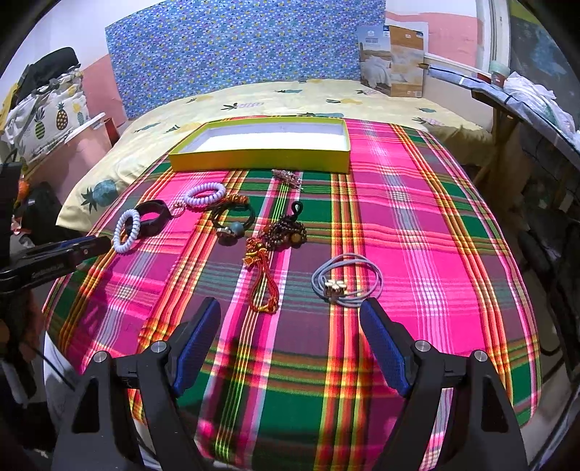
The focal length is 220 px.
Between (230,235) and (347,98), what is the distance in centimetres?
107.3

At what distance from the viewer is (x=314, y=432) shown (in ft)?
0.323

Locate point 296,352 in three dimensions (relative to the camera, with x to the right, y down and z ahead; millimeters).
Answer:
(5, 73, 136)

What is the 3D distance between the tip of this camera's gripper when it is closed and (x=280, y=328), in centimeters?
3.2

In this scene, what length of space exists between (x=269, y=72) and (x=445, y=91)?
1161 mm

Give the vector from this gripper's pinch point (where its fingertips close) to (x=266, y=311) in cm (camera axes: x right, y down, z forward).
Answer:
(-1.7, 1.4, 2.9)

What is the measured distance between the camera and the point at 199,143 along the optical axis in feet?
1.249

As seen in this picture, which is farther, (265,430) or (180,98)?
(180,98)

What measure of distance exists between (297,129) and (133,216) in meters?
0.319

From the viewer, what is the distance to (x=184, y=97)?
1140mm

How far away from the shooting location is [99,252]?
0.561ft

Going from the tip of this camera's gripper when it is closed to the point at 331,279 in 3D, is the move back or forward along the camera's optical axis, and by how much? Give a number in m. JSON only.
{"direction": "forward", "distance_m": 0.048}

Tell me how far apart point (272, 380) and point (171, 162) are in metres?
0.340

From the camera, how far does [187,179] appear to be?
29.9 cm

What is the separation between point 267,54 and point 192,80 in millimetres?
522

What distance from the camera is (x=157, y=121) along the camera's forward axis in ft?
2.926

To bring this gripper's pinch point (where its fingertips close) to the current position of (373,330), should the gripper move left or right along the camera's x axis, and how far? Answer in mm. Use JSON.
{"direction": "right", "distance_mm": 39}

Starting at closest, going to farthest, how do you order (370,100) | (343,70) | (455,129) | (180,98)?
(455,129)
(370,100)
(180,98)
(343,70)

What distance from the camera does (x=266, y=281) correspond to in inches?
6.93

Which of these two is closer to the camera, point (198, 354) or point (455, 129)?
point (198, 354)

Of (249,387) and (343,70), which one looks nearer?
(249,387)

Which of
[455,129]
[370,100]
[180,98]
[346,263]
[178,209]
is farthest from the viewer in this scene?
[180,98]

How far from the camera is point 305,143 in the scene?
35.0 cm

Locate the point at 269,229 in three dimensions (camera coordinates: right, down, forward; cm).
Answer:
(-1.7, -1.3, 20.6)

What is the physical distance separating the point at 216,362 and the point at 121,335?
95 mm

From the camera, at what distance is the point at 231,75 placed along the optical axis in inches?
44.39

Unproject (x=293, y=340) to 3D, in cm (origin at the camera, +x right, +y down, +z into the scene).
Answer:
(0.4, 6.7, 14.2)
